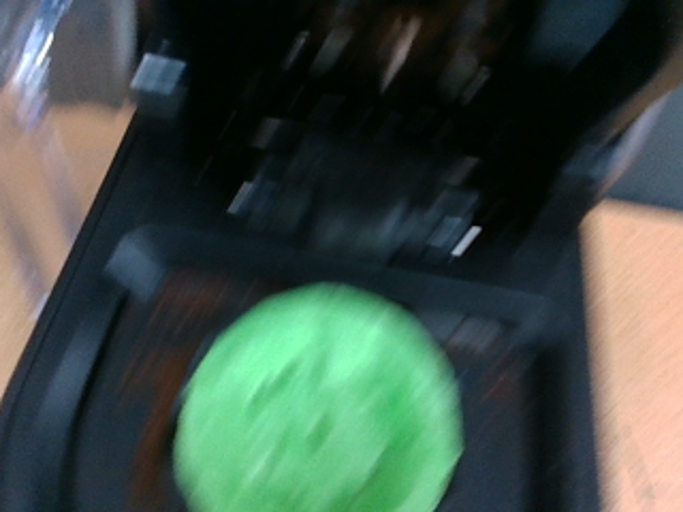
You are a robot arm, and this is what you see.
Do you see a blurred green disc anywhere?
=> yes
